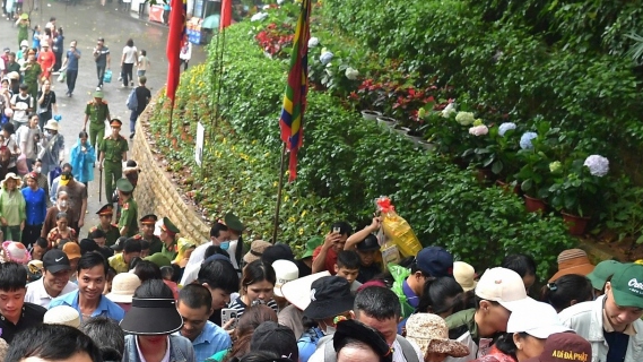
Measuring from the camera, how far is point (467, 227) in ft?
36.2

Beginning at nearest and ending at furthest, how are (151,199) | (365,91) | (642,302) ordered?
1. (642,302)
2. (365,91)
3. (151,199)

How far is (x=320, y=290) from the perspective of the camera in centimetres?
616

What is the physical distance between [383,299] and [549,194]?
6643 mm

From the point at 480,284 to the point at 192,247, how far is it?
5561 millimetres

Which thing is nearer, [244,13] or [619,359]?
[619,359]

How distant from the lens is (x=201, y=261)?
28.7ft

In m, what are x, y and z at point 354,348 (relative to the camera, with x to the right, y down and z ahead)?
(0.12, 0.62, 4.41)

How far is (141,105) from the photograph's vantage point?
23.8m

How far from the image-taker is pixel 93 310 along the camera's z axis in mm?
6869

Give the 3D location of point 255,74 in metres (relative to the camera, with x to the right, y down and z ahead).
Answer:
(-0.91, -1.48, 16.68)

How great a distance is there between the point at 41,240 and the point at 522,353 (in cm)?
888

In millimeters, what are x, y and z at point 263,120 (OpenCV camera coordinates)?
(-738, -771, 15302)

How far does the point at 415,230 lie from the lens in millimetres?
11301

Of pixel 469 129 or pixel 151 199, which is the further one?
pixel 151 199

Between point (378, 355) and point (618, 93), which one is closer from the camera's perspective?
point (378, 355)

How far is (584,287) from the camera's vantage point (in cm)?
709

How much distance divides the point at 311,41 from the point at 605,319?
1244cm

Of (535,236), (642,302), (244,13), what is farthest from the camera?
(244,13)

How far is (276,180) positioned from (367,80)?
9.26ft

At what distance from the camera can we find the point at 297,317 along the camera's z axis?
21.4ft

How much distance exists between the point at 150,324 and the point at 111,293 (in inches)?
80.2

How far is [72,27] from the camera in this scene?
1554 inches
